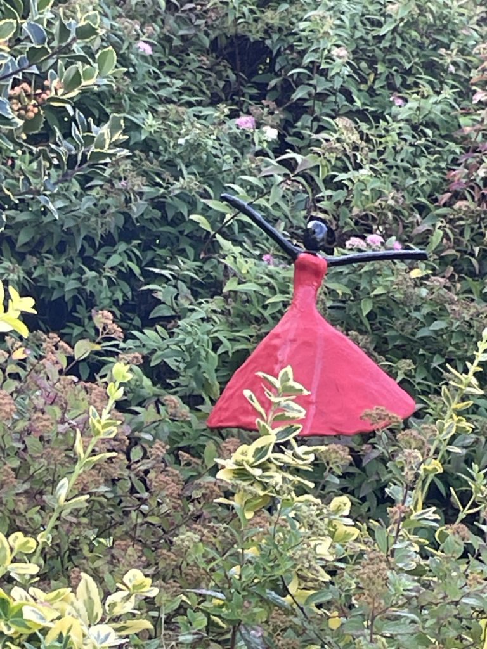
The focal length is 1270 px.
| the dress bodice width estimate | 4 cm. |
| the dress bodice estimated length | 8 cm. |
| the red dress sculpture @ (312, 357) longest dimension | 33 cm. |
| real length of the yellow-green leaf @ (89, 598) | 5 cm. |
